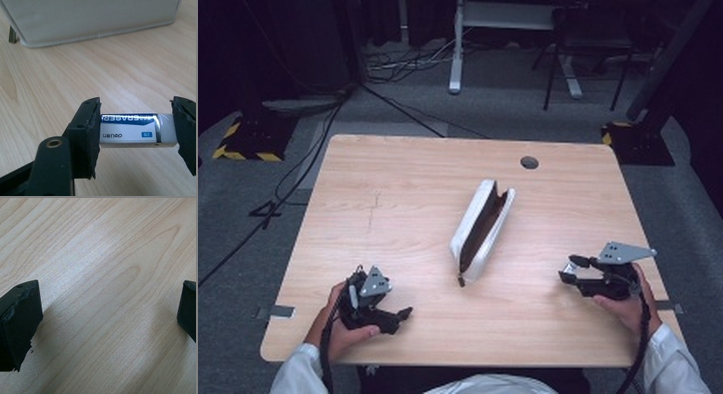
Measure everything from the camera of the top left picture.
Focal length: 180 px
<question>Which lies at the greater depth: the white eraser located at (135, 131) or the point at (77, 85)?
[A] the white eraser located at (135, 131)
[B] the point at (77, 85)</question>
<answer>B</answer>
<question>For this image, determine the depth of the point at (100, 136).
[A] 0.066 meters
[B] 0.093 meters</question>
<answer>B</answer>
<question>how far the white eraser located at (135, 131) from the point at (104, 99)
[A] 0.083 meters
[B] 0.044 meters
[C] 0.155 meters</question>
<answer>A</answer>
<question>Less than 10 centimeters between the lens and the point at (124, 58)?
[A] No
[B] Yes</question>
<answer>A</answer>
